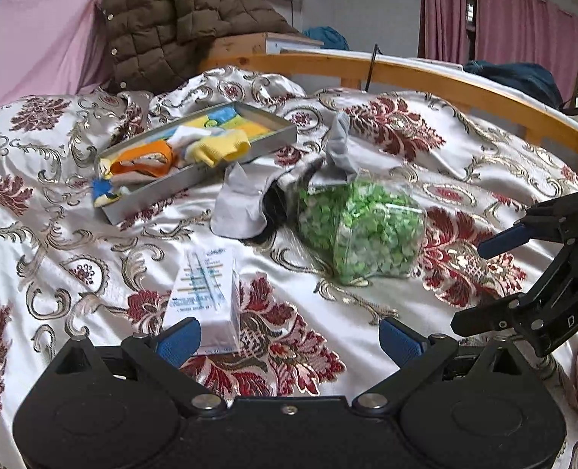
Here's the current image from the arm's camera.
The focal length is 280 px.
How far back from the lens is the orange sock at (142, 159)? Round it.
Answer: It's about 37 centimeters away.
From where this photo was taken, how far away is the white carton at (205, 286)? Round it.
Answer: The depth is 22 centimeters.
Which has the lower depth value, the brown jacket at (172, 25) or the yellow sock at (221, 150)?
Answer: That would be the yellow sock.
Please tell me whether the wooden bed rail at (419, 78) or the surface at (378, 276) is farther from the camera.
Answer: It's the wooden bed rail at (419, 78).
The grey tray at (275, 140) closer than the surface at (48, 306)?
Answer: No.
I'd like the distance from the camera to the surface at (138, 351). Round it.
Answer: It's 8 centimeters away.
